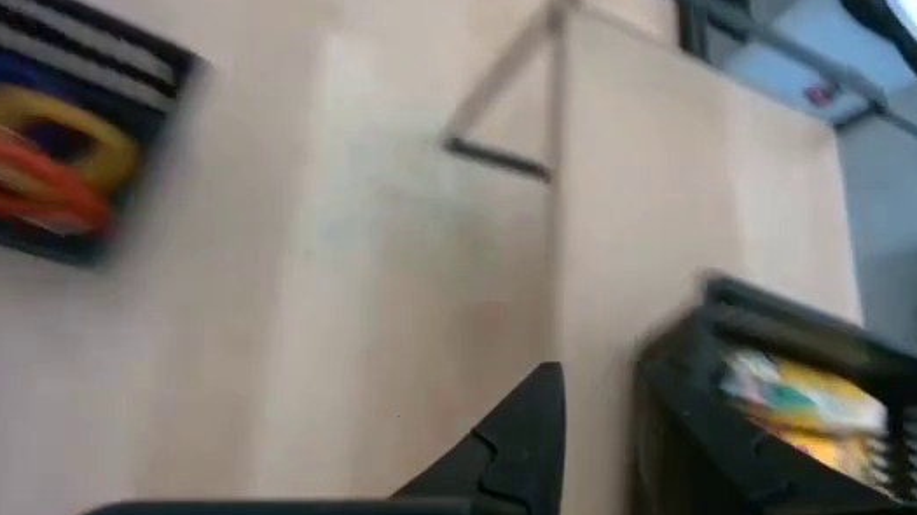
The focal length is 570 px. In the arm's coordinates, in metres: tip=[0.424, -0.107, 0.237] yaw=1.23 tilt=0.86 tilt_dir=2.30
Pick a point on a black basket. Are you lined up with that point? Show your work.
Black basket: at (68, 49)
Spot straight below the gripper: (346, 457)
Error right in the picture ~ -0.157 m
Error up in the picture ~ 0.177 m
Picture right, in the arm's axes = (cos(yaw), sin(yaw)) = (cos(1.23), sin(1.23)) = (0.334, 0.942)
Picture up, in the arm's axes = (-sin(yaw), cos(yaw)) = (-0.942, 0.334)
Move = error right * picture right + error up * picture up = -0.157 * (0.334, 0.942) + 0.177 * (-0.942, 0.334) = (-0.219, -0.089) m
New position = tip + move = (0.424, -0.107) + (-0.219, -0.089) = (0.205, -0.196) m
Distance to move = sqrt((-0.219)**2 + (-0.089)**2) = 0.236 m
Lined up (within 0.02 m)? 0.236 >= 0.02, so no
